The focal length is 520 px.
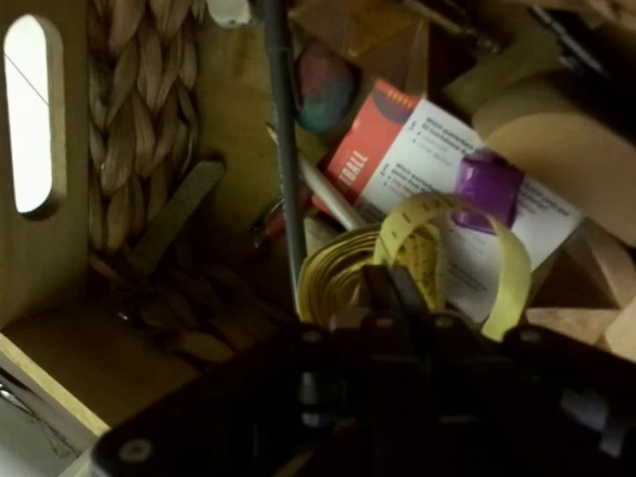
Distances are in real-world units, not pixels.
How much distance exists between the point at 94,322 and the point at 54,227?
4.7 centimetres

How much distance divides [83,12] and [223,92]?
7.3 centimetres

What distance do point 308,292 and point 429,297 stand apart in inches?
1.84

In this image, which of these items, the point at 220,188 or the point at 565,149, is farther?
the point at 220,188

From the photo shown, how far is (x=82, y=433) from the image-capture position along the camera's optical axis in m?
0.430

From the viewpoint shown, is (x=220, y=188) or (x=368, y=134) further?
(x=220, y=188)

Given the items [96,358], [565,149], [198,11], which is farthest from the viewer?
[198,11]

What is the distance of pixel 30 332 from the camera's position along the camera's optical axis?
0.711ft

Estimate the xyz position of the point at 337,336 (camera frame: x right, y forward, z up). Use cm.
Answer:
(0.5, 13.0, -2.4)

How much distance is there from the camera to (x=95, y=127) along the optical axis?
0.709ft

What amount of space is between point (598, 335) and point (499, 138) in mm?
73

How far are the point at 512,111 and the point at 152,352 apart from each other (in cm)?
17.1

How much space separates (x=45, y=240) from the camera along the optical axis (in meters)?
0.215

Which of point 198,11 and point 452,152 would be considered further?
point 198,11

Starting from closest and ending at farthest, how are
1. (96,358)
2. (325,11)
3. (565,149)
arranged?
(565,149), (325,11), (96,358)

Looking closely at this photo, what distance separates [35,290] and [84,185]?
5.1 cm

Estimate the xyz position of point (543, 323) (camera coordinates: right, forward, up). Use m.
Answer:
(0.077, 0.185, -0.029)

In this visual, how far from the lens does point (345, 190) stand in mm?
224

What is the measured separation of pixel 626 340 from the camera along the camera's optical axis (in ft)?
0.571

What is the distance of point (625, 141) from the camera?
15.5cm

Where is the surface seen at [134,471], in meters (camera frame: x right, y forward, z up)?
(-0.029, 0.079, -0.036)

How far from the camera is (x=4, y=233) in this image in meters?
0.198

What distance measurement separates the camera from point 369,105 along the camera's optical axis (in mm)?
203
